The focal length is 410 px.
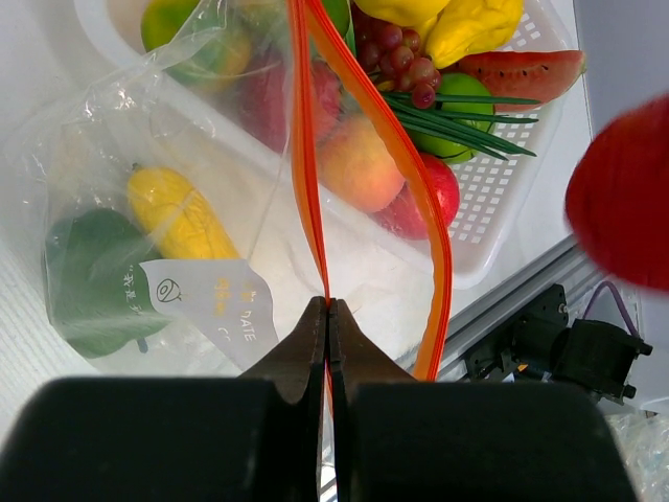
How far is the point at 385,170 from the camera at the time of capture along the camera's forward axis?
0.312 metres

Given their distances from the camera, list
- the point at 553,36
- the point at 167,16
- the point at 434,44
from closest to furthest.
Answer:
the point at 167,16 < the point at 434,44 < the point at 553,36

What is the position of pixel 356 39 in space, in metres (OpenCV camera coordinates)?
(0.017, -0.173, 0.324)

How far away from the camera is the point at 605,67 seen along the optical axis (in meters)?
0.569

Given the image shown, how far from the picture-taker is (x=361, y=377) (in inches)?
3.08

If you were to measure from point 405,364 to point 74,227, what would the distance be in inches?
13.92

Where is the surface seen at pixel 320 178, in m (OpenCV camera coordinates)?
(-0.013, -0.061, 0.328)

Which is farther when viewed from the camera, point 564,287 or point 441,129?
point 564,287

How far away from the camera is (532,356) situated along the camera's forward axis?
512mm

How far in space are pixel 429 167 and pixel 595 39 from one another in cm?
40.9

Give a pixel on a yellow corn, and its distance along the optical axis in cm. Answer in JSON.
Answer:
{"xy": [178, 214], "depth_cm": 27.2}

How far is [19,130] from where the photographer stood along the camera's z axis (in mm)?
270

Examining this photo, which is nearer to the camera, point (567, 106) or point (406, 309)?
point (406, 309)

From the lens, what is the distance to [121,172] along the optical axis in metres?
0.288

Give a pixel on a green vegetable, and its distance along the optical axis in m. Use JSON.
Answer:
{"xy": [89, 276], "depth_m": 0.276}

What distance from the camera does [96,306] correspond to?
26.7 centimetres

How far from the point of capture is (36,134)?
0.901 ft

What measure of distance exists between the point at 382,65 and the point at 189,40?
0.157m

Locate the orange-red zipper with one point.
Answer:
[306,156]

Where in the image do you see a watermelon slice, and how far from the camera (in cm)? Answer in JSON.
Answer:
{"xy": [523, 73], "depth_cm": 35.5}

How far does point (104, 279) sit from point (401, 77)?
26.3cm

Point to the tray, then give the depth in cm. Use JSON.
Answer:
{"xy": [502, 200], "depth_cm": 37.2}
